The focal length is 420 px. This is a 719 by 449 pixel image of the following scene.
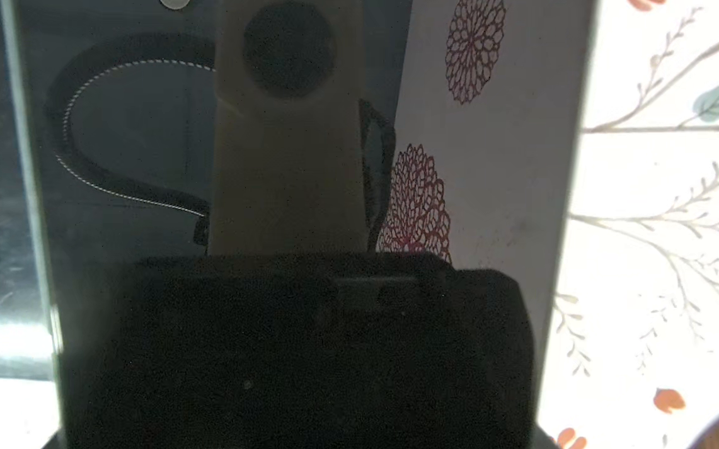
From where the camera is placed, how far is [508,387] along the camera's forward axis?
7.3 centimetres

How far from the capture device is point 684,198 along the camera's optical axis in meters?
0.153

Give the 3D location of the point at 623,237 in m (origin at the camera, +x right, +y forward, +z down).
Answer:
(0.085, 0.155, 0.002)

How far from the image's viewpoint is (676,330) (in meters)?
0.168

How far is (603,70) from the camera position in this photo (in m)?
0.136

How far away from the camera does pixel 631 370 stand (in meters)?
0.171

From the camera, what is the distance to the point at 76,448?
0.063 m

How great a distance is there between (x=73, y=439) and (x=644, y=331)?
173 mm

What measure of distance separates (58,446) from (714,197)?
189 millimetres

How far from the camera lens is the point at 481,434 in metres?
0.073

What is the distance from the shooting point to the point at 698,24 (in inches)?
5.36

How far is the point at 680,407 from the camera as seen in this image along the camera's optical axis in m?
0.178

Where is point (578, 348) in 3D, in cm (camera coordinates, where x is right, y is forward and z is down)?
(7.3, 16.6, 3.8)

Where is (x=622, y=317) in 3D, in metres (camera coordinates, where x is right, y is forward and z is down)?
(0.087, 0.164, 0.027)
